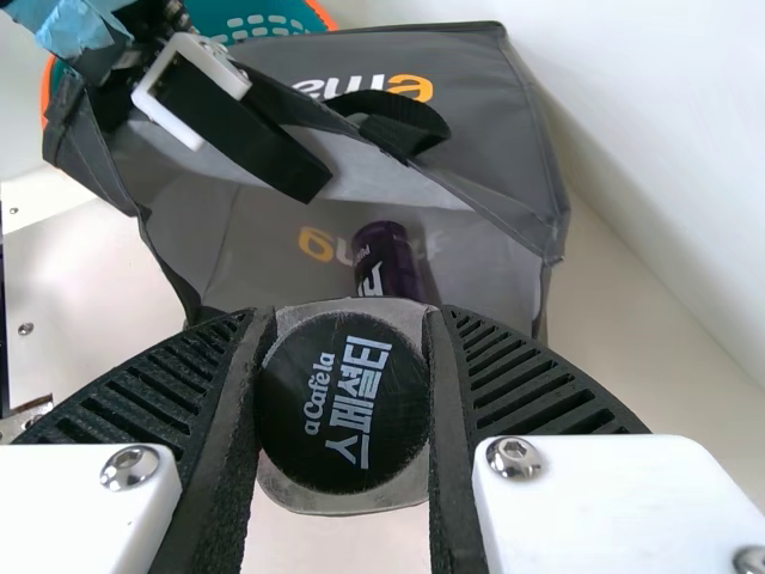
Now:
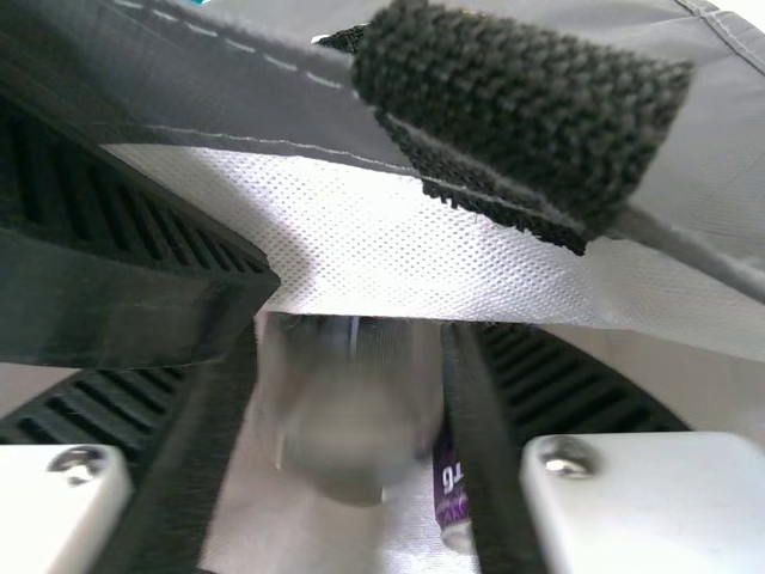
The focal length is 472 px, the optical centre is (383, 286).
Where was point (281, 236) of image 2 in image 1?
[332, 161]
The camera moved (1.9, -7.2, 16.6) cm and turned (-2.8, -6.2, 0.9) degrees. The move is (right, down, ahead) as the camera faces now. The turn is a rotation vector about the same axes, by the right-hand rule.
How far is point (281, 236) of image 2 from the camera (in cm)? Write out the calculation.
Same point in image 1: (332, 161)
Lens distortion: small
Corrected for the turn = (332, 161) rotated by (2.8, 6.2, -0.9) degrees = (381, 137)
Parallax in x = 381 - 281 = 100 px
Pixels from centre = 381 - 383 = -2 px
Depth = (focal length · move right - pixels from centre · move ahead) / parallax = (472 · 1.9 - (-2) · 16.6) / 100 = (896.8 - (-33.2)) / 100 = 930 / 100 = 9.3 cm
